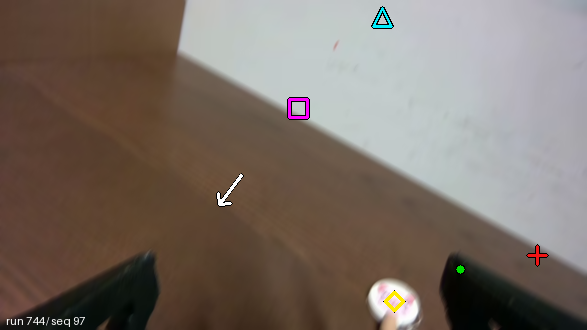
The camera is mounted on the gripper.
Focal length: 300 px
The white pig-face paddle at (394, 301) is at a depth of 31 centimetres.
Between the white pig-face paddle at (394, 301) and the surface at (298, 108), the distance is 45 centimetres.
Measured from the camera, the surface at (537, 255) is 54 centimetres away.
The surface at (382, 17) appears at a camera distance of 53 centimetres.
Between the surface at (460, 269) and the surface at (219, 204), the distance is 31 centimetres.
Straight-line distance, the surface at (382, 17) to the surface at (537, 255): 52 centimetres.
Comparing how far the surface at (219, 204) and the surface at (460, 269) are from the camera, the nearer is the surface at (460, 269).
